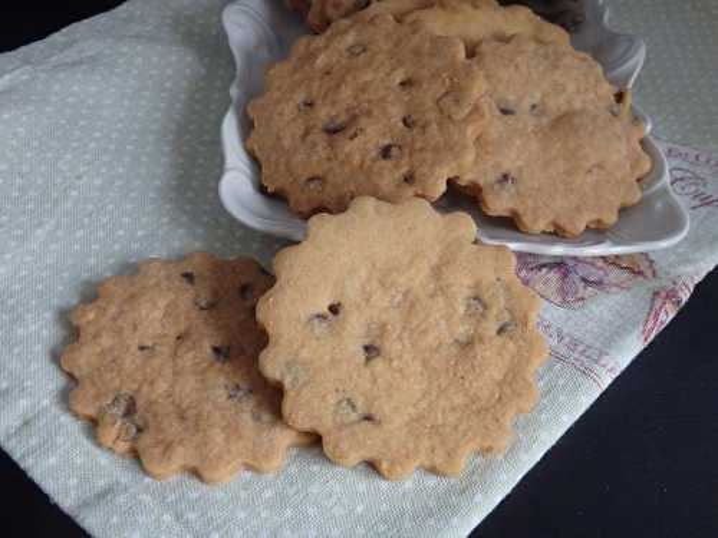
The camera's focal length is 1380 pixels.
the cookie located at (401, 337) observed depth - 37 cm
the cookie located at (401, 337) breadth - 8 cm
